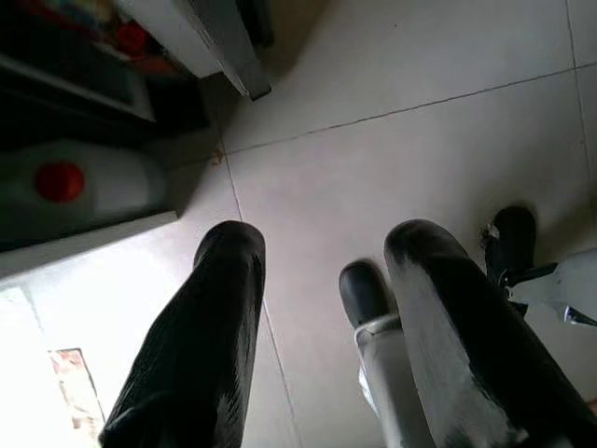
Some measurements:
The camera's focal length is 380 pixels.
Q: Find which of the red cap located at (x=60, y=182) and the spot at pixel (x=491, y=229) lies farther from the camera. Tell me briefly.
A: The spot at pixel (x=491, y=229) is farther.
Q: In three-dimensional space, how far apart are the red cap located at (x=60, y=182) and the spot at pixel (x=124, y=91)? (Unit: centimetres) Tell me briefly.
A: 17.8 centimeters
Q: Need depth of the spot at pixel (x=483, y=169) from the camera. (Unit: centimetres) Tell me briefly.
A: About 65.5 centimeters.
